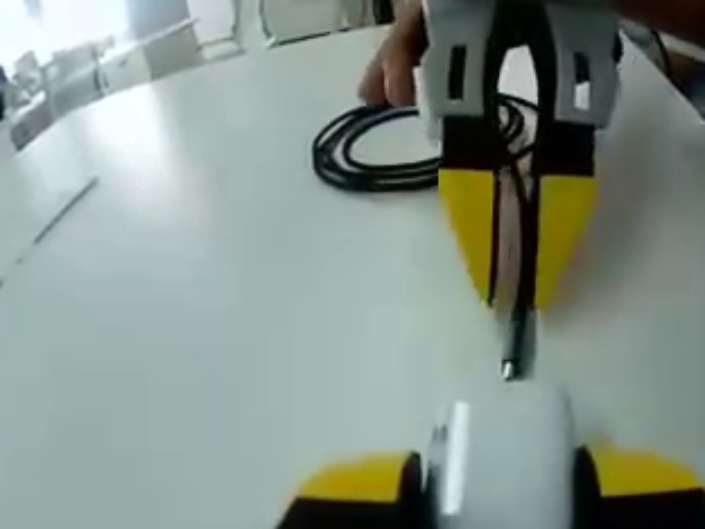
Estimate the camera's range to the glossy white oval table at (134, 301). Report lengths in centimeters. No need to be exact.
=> 27 centimeters
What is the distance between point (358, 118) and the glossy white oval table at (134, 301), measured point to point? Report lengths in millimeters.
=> 222 millimeters
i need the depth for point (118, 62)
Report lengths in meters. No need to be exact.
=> 2.63 meters
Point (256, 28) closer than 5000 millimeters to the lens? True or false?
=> True
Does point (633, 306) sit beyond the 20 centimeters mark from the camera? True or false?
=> False
